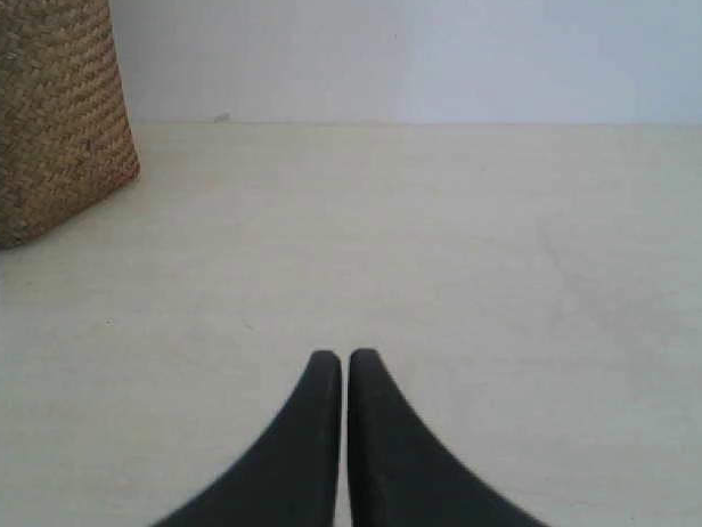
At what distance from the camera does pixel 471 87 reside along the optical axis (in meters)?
0.628

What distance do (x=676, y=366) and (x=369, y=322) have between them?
0.618 feet

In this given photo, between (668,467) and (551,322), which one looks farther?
(551,322)

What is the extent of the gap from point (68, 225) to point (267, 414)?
291 mm

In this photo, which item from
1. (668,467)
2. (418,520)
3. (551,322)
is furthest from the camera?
(551,322)

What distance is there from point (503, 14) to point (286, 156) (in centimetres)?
27.0

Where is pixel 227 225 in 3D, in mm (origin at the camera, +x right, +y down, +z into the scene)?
(-109, -34, 492)

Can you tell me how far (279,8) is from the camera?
0.599 m

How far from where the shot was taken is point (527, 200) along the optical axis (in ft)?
1.673

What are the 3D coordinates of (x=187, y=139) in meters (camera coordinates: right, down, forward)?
(-0.189, -0.143, 0.646)

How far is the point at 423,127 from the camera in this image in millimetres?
651

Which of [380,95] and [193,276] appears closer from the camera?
[193,276]

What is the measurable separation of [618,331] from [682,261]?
10.6 centimetres

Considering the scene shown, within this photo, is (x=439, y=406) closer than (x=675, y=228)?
Yes

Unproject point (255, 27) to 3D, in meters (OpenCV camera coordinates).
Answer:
(-0.105, -0.261, 0.615)

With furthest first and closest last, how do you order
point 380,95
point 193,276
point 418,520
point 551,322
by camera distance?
point 380,95
point 193,276
point 551,322
point 418,520

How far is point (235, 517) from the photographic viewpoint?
0.204 ft

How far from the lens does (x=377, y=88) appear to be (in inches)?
25.25

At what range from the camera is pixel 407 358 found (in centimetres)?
35.6

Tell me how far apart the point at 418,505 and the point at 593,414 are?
0.289 metres

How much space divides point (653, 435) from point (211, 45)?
56.8 cm

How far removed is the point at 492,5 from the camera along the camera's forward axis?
574 mm

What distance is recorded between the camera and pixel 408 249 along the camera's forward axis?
0.453 m
